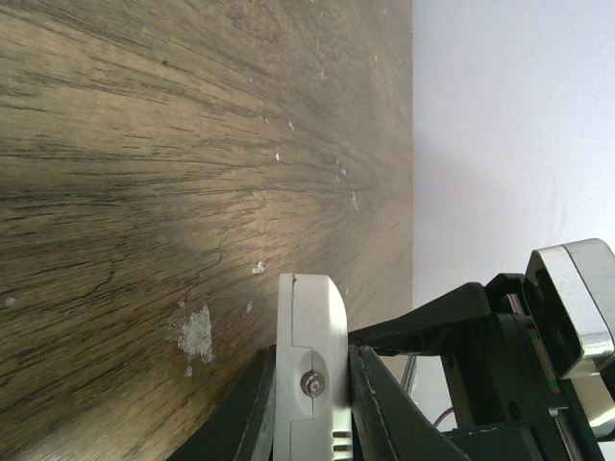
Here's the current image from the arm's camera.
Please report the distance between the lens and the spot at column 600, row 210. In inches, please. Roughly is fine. 25 inches
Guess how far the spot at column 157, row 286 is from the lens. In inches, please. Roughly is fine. 4 inches
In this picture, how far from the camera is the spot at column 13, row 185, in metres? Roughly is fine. 0.07 metres
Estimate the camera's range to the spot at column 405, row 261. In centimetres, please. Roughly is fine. 60 centimetres
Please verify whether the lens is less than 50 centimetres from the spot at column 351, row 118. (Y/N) Y
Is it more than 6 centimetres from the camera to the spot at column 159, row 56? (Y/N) Y
